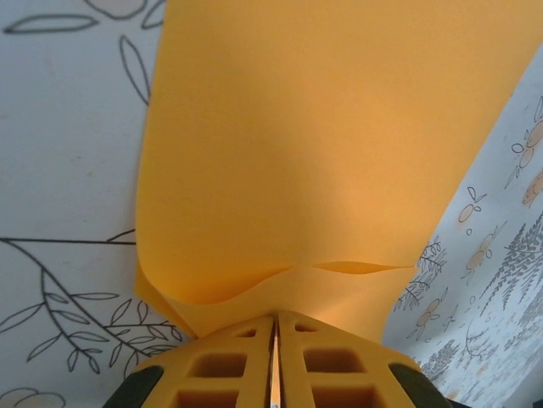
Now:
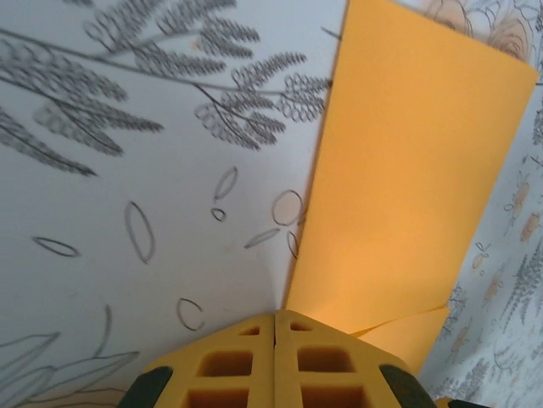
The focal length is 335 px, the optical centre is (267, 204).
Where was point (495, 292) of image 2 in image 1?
[481, 263]
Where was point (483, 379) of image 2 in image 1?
[449, 363]
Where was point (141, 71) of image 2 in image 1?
out of view
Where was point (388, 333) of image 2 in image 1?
[329, 284]
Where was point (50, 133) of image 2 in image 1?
out of view
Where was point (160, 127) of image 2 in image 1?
out of view
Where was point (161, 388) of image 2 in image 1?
on the gripper
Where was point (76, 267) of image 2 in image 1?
out of view
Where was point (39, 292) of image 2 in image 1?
out of view
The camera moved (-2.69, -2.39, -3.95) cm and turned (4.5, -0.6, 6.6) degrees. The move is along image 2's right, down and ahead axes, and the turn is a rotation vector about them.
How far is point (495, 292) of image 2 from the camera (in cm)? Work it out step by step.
Same point in image 1: (481, 263)
Lens distortion: small
Without the rotation = (481, 263) rotated by (-4.5, 0.6, -6.6) degrees = (496, 265)
Disparity in y = 265 − 292 = -27 px
Pixels from centre = 265 − 204 = 61 px
Depth = (focal length × move down − pixels from centre × move ahead) / disparity = (335 × (-2.39) − 61 × (-3.95)) / (-27) = (-800.65 − (-240.95)) / (-27) = -559.7 / (-27) = 20.7 cm
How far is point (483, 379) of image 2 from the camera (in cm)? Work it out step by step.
Same point in image 1: (449, 363)
Lens distortion: small
Without the rotation = (449, 363) rotated by (-4.5, 0.6, -6.6) degrees = (480, 374)
Disparity in y = 374 − 379 = -5 px, too small to triangulate
Estimated depth ≈ 25.5 cm
